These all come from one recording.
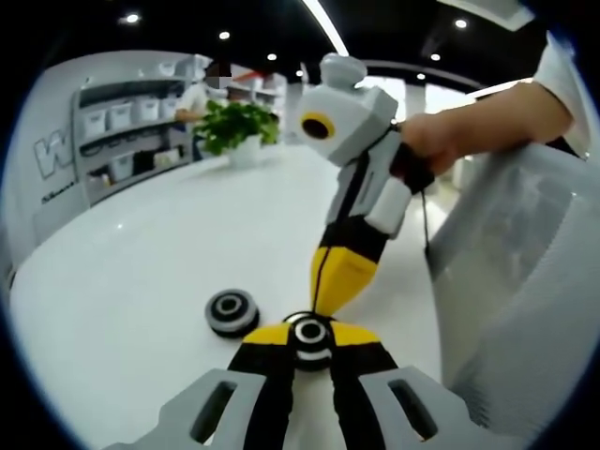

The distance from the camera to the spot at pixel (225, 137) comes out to 66.0 cm.
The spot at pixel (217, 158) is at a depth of 115.4 cm.
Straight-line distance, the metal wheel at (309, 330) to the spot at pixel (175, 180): 81.2 cm.
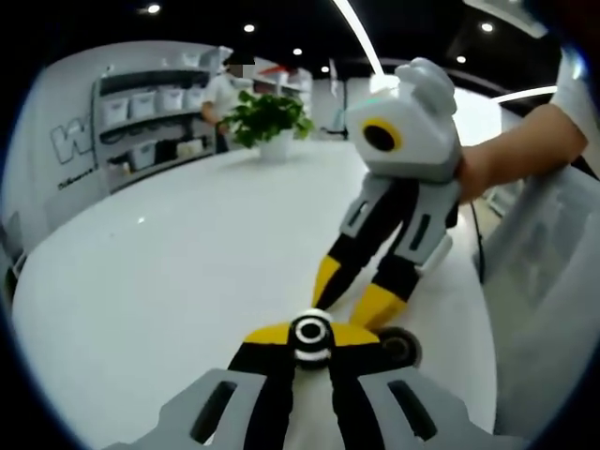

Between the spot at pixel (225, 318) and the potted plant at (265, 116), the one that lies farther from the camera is the potted plant at (265, 116).
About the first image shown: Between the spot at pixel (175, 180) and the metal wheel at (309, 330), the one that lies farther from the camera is the spot at pixel (175, 180).
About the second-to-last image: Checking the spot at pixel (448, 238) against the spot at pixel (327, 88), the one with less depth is the spot at pixel (327, 88).
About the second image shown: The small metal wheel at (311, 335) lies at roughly 11.5 cm from the camera.
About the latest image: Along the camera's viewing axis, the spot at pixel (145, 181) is 69.2 cm out.
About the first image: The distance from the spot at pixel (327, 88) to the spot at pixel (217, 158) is 125.1 cm.
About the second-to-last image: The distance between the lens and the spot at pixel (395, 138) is 11.4 cm.
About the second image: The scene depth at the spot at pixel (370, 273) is 19.6 cm.
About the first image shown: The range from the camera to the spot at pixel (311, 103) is 12.5 cm.
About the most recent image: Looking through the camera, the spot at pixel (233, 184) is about 49.3 cm away.
